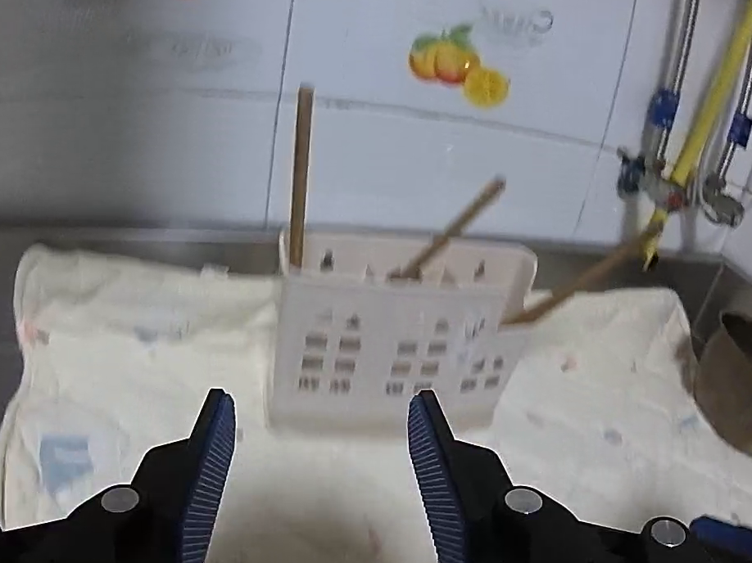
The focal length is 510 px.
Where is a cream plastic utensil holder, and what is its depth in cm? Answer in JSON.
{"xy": [364, 340], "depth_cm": 32.7}
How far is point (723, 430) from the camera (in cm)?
39.5
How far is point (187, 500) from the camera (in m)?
0.08
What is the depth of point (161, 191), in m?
0.40
